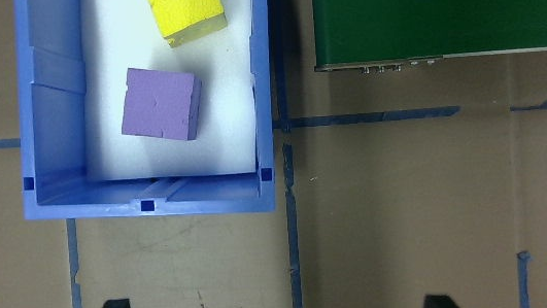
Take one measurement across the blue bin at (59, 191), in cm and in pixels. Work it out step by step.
Actual size: about 20.0 cm
Opposite edges: (17, 56), (267, 46)
Size in pixels = sqrt((267 - 17)^2 + (56 - 46)^2) = 250 px
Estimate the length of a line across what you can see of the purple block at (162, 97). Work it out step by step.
Actual size: about 5.8 cm
Opposite edges: (158, 136), (165, 71)
Size in pixels = sqrt((165 - 158)^2 + (136 - 71)^2) = 65 px
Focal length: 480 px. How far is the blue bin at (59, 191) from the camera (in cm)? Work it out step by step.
Depth = focal length * actual size / size in pixels = 480 * 20.0 / 250 = 38.4 cm
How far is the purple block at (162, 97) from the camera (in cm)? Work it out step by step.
Depth = focal length * actual size / size in pixels = 480 * 5.8 / 65 = 42.8 cm
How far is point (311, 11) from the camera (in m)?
0.494
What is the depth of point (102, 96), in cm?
47.7
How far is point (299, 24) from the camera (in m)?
0.496
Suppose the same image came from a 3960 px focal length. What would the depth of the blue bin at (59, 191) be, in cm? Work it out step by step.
Depth = focal length * actual size / size in pixels = 3960 * 20.0 / 250 = 316.8 cm
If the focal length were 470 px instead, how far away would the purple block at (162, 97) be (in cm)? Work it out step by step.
Depth = focal length * actual size / size in pixels = 470 * 5.8 / 65 = 41.9 cm
